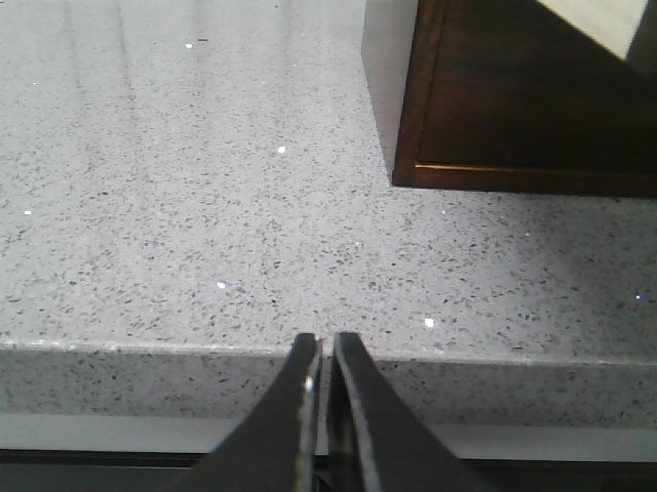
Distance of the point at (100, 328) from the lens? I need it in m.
0.187 m
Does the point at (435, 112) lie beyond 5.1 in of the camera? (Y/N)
Y
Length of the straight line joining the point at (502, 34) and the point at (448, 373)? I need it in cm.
15.6 cm
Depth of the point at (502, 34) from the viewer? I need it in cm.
23.6 cm
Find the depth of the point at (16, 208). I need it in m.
0.247 m
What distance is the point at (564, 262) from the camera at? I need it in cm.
23.4 cm
